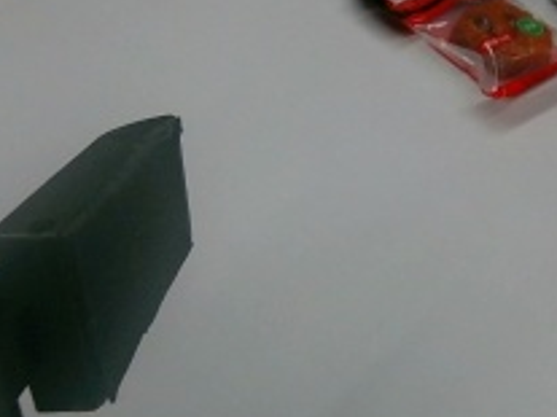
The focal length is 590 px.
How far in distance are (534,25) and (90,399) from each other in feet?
1.129

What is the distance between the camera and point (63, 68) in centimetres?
32.2

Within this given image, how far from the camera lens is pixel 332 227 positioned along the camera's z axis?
260mm

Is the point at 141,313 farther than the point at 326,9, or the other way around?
the point at 326,9

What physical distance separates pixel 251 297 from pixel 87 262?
6.49 inches

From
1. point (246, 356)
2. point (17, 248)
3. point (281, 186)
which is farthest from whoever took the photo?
point (281, 186)

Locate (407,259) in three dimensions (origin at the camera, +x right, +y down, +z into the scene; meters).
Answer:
(0.056, 0.022, 0.250)

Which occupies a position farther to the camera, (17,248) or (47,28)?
(47,28)

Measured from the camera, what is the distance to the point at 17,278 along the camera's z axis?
7.4 centimetres

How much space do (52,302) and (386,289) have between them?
7.15 inches

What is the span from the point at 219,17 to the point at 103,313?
1.023ft

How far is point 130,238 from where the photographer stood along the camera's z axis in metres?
0.085

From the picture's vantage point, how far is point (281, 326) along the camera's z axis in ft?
0.751

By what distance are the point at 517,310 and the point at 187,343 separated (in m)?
0.133

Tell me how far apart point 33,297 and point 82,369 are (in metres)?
0.011

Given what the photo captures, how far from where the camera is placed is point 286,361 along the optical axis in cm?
21.9

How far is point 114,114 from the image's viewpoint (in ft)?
0.987

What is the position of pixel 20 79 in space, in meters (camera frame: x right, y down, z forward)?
(-0.129, -0.066, 0.315)

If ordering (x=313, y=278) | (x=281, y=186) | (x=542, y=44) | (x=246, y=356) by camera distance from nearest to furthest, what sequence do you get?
(x=246, y=356), (x=313, y=278), (x=281, y=186), (x=542, y=44)

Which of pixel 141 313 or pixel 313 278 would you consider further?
pixel 313 278

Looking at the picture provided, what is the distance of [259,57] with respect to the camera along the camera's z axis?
33.7cm

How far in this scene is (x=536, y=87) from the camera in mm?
329

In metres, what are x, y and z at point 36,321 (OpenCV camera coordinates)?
(-0.028, 0.013, 0.076)
